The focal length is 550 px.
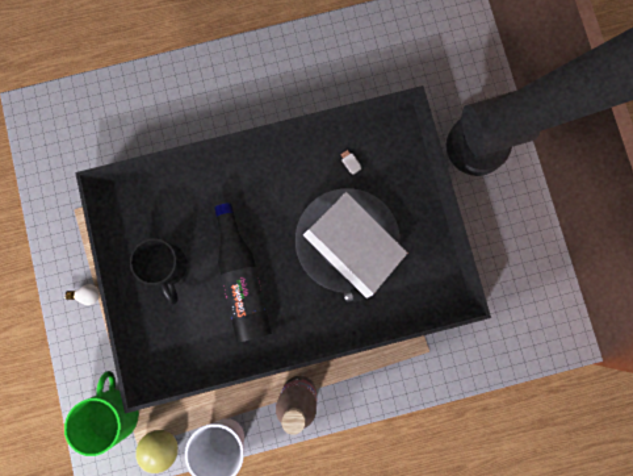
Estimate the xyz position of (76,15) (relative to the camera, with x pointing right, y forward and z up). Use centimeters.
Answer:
(-88.0, 202.0, 81.8)

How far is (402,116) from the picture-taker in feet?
3.28

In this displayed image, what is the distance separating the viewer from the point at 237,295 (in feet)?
2.96

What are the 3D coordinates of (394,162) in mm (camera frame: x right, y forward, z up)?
(140, 989, 135)

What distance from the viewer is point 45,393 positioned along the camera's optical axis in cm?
186.1

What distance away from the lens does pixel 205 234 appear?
974mm

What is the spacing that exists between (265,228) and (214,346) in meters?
0.22

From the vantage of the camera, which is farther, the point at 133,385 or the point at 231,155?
the point at 231,155

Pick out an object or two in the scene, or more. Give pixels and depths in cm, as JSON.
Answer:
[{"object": "ball", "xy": [156, 451], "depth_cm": 87.2}, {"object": "mug", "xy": [99, 421], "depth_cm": 93.6}, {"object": "bulb", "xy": [84, 295], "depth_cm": 93.1}]

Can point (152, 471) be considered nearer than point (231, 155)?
Yes

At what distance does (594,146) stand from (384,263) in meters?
0.36

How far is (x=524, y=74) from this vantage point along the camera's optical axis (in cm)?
96.4

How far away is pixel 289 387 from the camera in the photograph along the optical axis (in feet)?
2.73

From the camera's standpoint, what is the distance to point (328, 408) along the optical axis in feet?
3.10

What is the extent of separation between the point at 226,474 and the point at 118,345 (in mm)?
267

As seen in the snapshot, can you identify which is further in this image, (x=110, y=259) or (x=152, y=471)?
(x=110, y=259)

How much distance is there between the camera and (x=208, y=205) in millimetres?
980

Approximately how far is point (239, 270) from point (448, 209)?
0.37 meters
